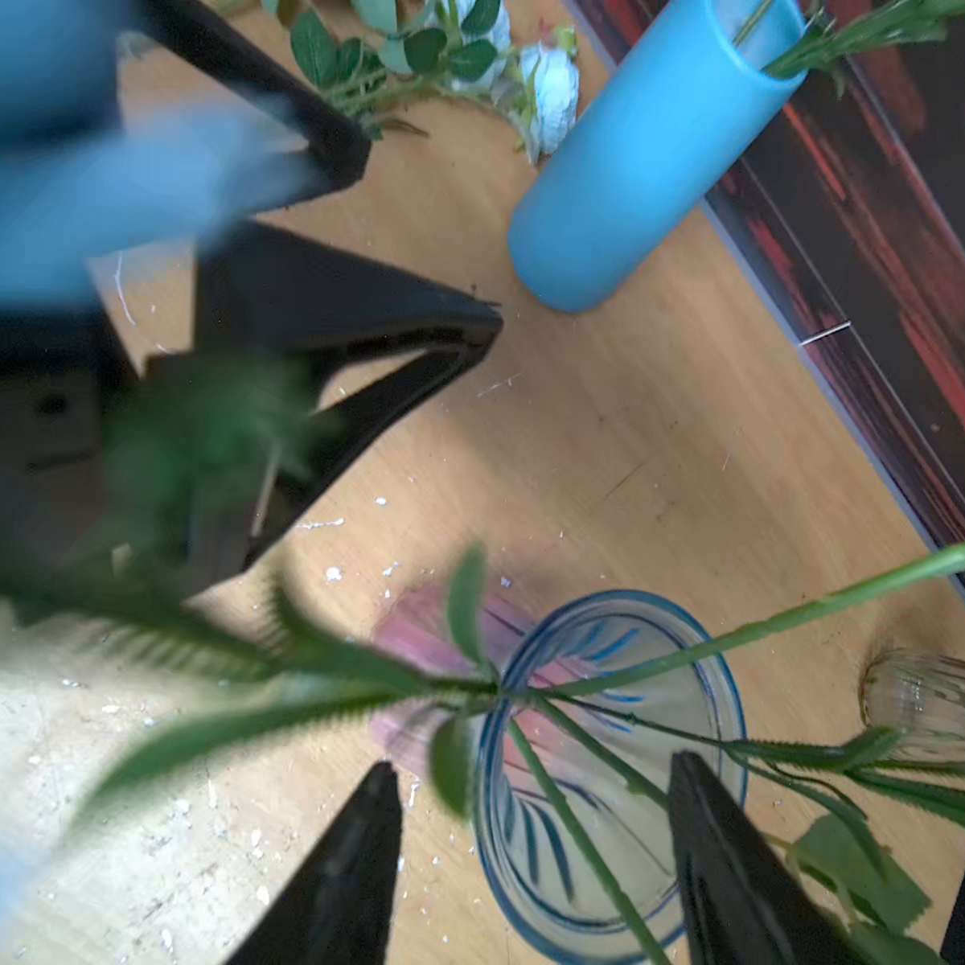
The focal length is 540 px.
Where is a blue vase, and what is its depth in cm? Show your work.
Location: (687, 102)
Endpoints: (599, 95), (711, 185)
Size in the image = sqrt((711 - 599)**2 + (185 - 95)**2) = 144 px
True size ~ 8.3 cm
Distance from the camera = focal length * true size / size in the image = 540 * 8.3 / 144 = 31.1 cm
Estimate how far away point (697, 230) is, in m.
0.528
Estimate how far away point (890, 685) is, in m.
0.506
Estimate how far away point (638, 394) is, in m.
0.466
